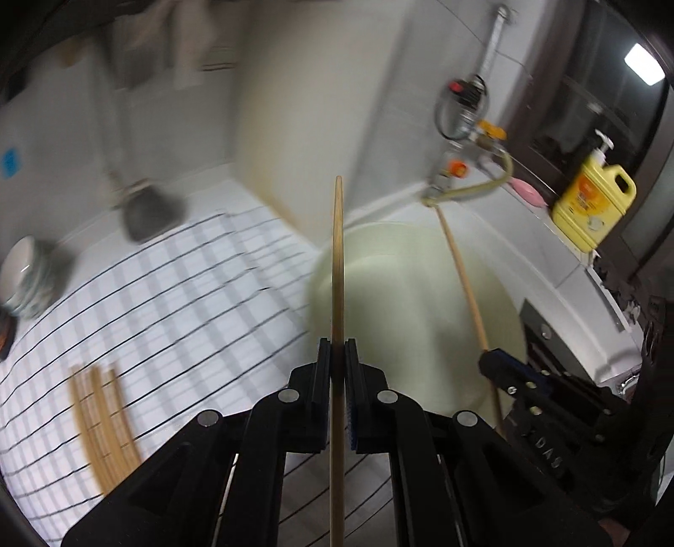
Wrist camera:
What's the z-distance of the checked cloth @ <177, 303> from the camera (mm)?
289
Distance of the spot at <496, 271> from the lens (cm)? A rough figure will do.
47
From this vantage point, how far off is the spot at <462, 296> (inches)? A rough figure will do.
14
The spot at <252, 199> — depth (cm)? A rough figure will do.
45
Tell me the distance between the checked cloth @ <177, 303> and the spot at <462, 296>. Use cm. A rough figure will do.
41
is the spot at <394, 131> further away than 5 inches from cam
yes
